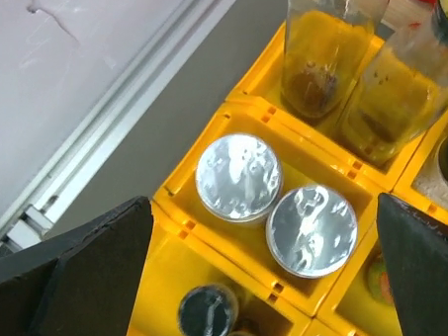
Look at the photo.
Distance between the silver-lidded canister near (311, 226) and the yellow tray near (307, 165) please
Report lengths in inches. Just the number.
4.9
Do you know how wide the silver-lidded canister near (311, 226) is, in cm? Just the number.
5.5
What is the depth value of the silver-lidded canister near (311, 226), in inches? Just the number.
9.6
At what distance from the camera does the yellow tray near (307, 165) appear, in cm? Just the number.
36.4
